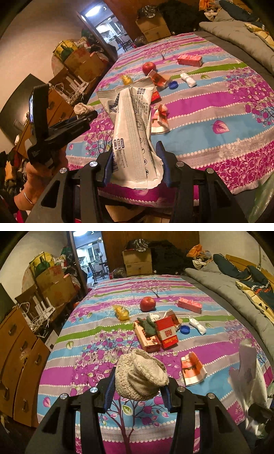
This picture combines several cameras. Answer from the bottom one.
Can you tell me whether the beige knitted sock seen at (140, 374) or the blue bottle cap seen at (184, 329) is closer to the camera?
The beige knitted sock

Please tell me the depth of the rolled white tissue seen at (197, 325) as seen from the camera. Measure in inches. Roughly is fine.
15 in

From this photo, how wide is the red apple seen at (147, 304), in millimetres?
78 mm

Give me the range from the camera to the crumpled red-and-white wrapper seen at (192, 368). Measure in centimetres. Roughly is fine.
25 cm

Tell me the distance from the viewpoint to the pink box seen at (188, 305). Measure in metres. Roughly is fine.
0.48 m

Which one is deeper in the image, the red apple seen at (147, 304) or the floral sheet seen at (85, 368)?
The red apple

